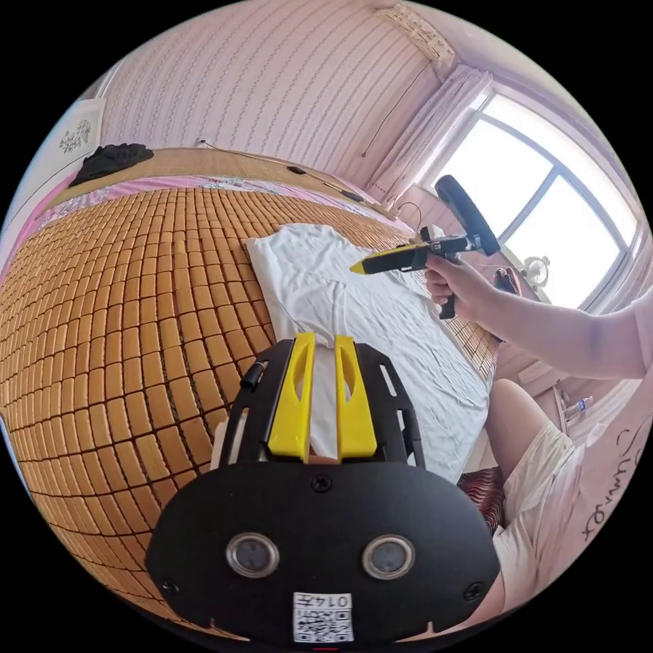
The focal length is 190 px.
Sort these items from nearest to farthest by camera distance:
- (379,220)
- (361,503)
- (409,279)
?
(361,503) → (409,279) → (379,220)

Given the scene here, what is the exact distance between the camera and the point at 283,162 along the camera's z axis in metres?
1.059

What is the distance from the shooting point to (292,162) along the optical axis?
47.22 inches

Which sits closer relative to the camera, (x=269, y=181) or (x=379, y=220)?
(x=269, y=181)

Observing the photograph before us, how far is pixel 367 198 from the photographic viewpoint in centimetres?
130.5

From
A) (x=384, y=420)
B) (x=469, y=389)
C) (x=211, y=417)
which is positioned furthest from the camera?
(x=469, y=389)

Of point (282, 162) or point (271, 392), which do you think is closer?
point (271, 392)

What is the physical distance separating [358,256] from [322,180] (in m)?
1.002

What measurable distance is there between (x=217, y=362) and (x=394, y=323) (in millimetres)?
308

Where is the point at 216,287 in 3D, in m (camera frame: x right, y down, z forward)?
(-0.153, -0.060, 0.228)

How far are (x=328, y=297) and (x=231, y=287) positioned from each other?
0.153 m

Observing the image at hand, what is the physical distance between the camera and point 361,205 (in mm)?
1017

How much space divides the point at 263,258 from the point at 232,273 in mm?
59

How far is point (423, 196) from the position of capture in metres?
1.519

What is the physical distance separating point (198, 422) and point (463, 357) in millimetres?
536

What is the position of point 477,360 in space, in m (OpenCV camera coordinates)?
(0.434, 0.084, 0.462)

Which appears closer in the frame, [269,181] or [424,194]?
[269,181]

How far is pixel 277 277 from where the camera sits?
287 millimetres

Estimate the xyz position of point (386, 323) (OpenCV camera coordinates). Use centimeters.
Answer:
(10.5, -1.6, 34.7)

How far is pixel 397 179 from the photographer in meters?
1.501

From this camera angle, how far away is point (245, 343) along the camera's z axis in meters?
0.204

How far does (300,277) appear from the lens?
1.040ft

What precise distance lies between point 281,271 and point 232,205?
29.8 centimetres
